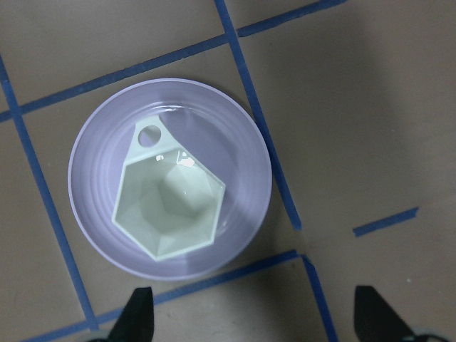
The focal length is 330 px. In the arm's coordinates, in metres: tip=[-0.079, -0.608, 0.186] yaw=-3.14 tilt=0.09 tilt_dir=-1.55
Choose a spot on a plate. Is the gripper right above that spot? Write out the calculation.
Plate: at (201, 117)
Spot straight below the gripper: (242, 225)
Error right in the image ≈ -0.041 m
Error up in the image ≈ 0.111 m
Image right, in the arm's axes = (cos(yaw), sin(yaw)) = (cos(-3.14), sin(-3.14)) = (-1.000, -0.002)
Image up, in the arm's axes = (-sin(yaw), cos(yaw)) = (0.002, -1.000)
Move = error right × image right + error up × image up = -0.041 × (-1.000, -0.002) + 0.111 × (0.002, -1.000) = (0.041, -0.111) m
New position = tip + move = (-0.079, -0.608) + (0.041, -0.111) = (-0.038, -0.719) m
Distance to move = √(0.041² + (-0.111)²) = 0.118 m
Lined up (within 0.02 m)? 0.118 ≥ 0.02, so no
